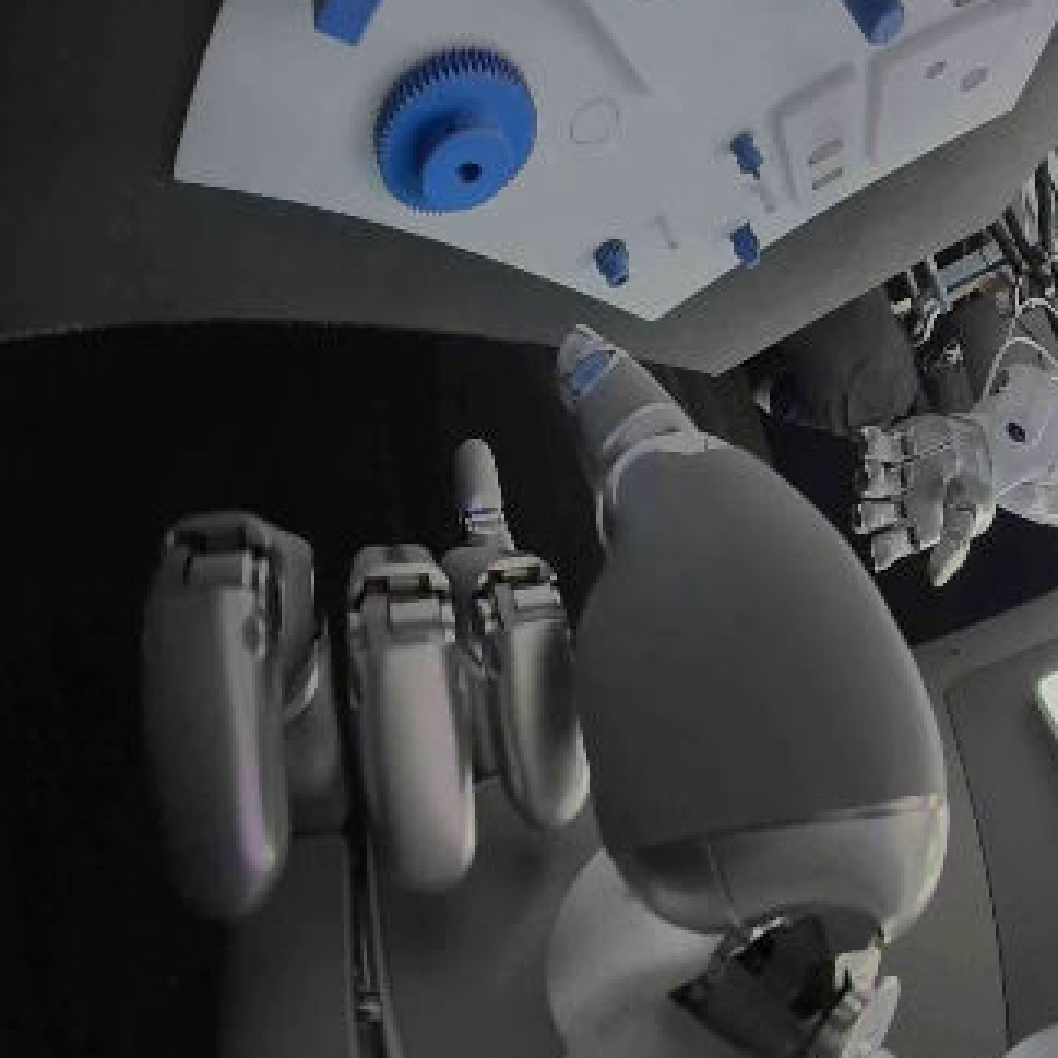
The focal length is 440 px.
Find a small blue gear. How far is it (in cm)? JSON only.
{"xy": [453, 129], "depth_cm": 11.9}
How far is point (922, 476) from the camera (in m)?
0.308
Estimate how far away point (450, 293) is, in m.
0.236
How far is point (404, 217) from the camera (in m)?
0.164
